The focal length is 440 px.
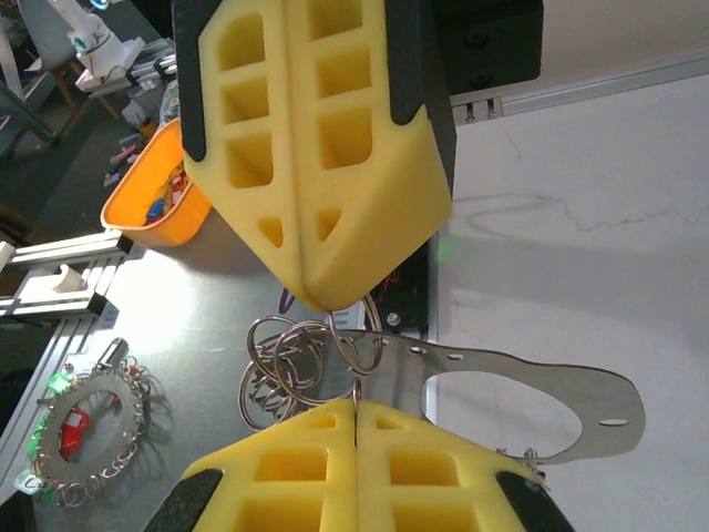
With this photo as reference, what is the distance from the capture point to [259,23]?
84mm

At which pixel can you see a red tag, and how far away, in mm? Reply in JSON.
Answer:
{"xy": [72, 439], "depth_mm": 528}

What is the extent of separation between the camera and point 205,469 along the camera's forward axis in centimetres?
6.4

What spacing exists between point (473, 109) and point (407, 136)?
2.033 feet

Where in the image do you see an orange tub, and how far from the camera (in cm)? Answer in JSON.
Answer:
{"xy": [155, 205], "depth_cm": 73.0}

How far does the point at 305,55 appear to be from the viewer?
79mm

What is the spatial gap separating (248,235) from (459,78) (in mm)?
82

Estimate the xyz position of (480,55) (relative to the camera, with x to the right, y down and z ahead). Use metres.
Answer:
(0.035, -0.057, 0.118)

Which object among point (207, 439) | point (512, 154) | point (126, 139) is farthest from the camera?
point (126, 139)

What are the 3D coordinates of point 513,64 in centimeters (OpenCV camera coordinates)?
(4.5, -5.6, 12.1)

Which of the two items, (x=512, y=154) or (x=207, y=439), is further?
(x=512, y=154)

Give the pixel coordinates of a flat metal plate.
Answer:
(520, 382)

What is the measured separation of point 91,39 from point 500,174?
3.469 ft

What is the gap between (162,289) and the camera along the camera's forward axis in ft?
2.066

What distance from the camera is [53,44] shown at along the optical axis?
2557 millimetres

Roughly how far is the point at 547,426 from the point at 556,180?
279 millimetres

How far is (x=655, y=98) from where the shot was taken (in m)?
0.513

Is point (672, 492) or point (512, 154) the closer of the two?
point (672, 492)

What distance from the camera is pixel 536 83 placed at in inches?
24.68

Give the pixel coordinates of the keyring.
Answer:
(290,360)

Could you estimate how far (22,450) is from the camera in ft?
1.817
